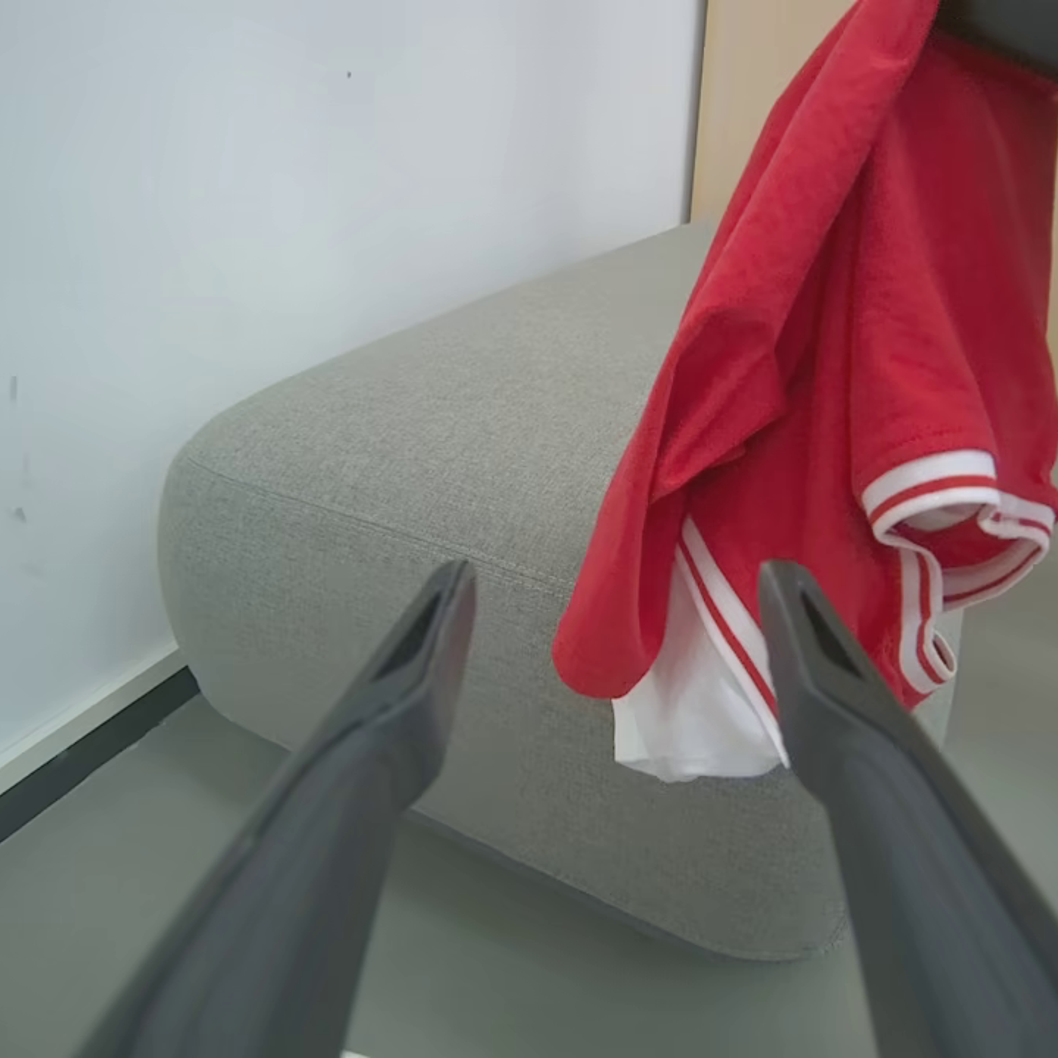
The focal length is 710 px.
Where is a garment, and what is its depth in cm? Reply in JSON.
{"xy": [848, 435], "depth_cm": 23.4}
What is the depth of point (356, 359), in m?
0.587
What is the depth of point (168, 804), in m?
0.608
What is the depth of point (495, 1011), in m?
0.495
